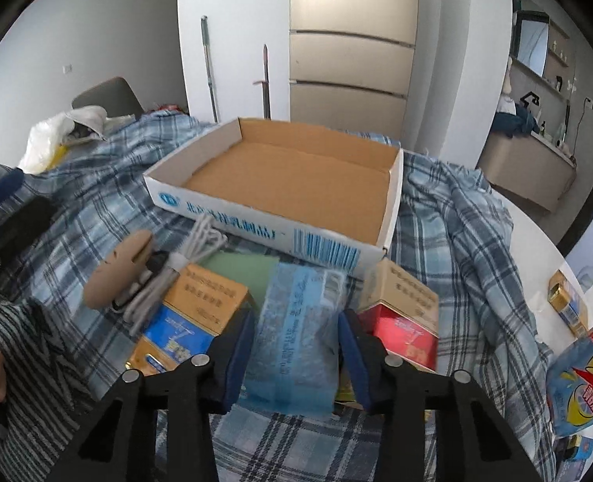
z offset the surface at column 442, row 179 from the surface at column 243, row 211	77 mm.
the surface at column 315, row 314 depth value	110 mm.
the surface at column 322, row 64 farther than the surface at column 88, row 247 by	624 mm.
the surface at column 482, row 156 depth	1013 mm.
